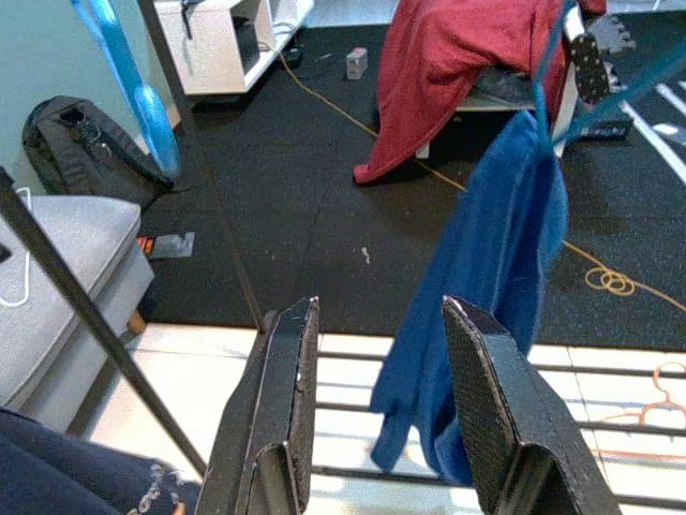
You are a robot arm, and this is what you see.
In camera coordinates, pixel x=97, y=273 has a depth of seventy-seven centimetres.
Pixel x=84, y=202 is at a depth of eighty-eight centimetres.
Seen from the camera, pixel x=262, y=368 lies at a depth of eight centimetres.
